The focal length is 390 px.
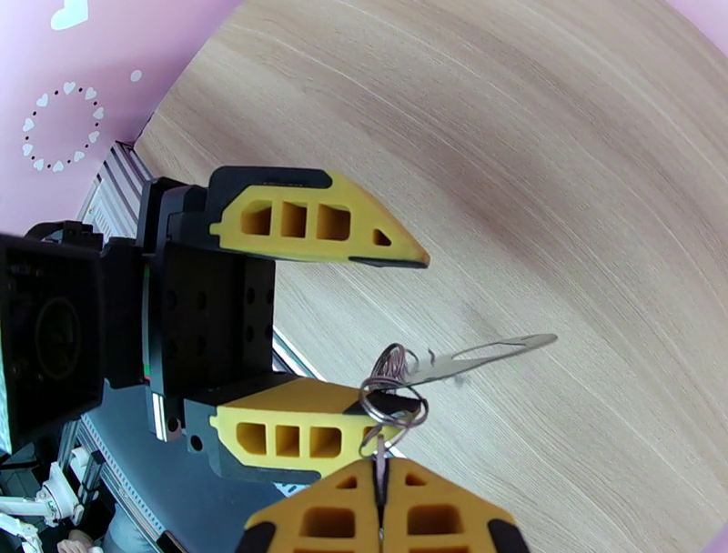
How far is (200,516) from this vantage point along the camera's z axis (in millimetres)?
471

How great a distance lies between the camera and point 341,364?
0.404m

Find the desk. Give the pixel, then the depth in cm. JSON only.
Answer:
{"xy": [546, 137], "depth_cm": 34.3}

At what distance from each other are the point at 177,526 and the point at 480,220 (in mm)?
669

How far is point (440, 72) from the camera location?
371 millimetres

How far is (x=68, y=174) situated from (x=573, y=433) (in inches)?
33.16

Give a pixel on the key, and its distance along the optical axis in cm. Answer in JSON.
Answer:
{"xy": [482, 353], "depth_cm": 36.5}

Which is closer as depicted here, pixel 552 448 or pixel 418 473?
pixel 418 473

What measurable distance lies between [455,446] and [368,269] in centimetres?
20.6

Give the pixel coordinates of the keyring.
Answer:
(394, 397)

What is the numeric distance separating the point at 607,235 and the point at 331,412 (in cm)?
33.8

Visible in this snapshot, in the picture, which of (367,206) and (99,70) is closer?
(367,206)

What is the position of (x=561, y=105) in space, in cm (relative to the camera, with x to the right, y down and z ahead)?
(19.4, -19.4, 33.7)

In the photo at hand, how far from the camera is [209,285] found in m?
0.136

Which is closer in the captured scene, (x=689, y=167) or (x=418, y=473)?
(x=418, y=473)

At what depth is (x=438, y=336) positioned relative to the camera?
0.377 meters

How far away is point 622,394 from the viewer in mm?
324

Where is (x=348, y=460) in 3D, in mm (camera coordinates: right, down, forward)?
(-9, 53, 109)

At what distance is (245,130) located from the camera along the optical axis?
43.6 cm

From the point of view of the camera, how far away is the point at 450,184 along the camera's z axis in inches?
14.61
